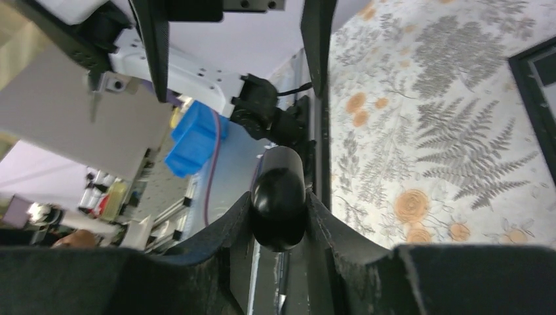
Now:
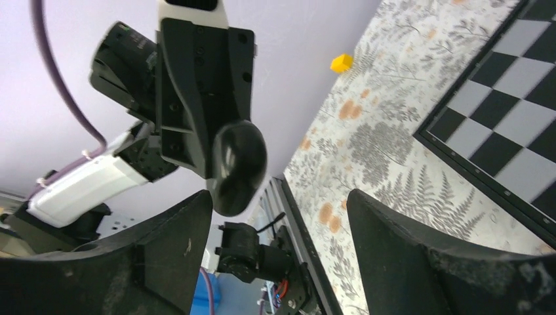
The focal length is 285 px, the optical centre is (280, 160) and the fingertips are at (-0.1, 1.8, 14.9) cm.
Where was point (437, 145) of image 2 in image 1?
[530, 85]
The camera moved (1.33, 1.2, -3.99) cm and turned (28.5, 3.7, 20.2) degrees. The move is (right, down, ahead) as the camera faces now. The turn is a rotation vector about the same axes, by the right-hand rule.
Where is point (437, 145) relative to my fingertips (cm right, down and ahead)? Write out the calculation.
In image 1: (530, 85)
Lens distortion: small
With the camera's turn undone = (530, 85) rotated by (-28.5, -3.7, -20.2) degrees = (471, 156)
Disparity in x = 471 − 437 = 34 px
Pixels from centre = 471 − 280 = 191 px
Depth = (focal length × move right − pixels from centre × move ahead) ÷ disparity = (285 × 1.33 − 191 × (-3.99)) ÷ 34 = (379.05 − (-762.09)) ÷ 34 = 1141.14 ÷ 34 = 33.6 cm
Right of the camera ≈ 18.7 cm
Down from the camera ≈ -1.8 cm
From the fingertips = (right, down, depth) − fingertips = (18.7, -1.8, 33.6) − (-0.1, 1.8, 14.9) = (18.8, -3.6, 18.7) cm
Would closing now pinch that exact spot? no
